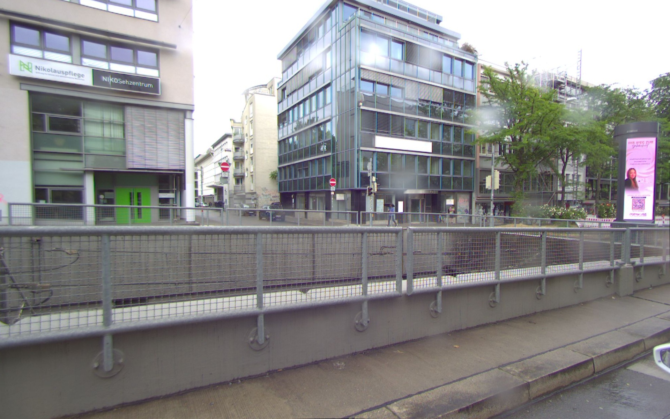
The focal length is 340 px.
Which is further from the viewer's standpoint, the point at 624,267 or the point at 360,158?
the point at 360,158

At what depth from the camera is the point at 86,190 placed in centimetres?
1858

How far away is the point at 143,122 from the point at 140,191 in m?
4.02

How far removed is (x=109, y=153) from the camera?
19.2 m

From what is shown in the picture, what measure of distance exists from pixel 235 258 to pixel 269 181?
146 feet

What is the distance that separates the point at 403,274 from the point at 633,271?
862cm

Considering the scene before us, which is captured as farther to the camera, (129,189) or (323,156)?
(323,156)

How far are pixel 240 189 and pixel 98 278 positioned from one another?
51.0 metres

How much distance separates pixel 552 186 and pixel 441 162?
16.2 metres

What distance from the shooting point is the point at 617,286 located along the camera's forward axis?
5902 millimetres

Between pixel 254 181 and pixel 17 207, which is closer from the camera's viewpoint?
pixel 17 207

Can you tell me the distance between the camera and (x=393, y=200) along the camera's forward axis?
30351mm

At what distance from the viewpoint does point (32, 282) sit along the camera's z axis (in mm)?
8166

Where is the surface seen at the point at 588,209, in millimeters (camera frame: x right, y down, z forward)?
(30442, -256, 41651)

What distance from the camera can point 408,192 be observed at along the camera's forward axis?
102ft

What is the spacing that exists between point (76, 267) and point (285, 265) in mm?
5546

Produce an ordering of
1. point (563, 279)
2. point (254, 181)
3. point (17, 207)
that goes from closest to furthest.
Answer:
point (563, 279)
point (17, 207)
point (254, 181)

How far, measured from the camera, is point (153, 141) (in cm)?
2002

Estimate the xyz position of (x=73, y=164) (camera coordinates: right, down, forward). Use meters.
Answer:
(-14.06, -2.41, 18.30)

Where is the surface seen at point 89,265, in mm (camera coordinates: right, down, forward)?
(-6272, 1303, 8681)

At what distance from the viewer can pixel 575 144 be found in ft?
104

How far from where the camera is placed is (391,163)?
101 ft

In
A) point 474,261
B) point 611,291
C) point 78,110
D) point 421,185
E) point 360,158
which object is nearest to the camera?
point 474,261
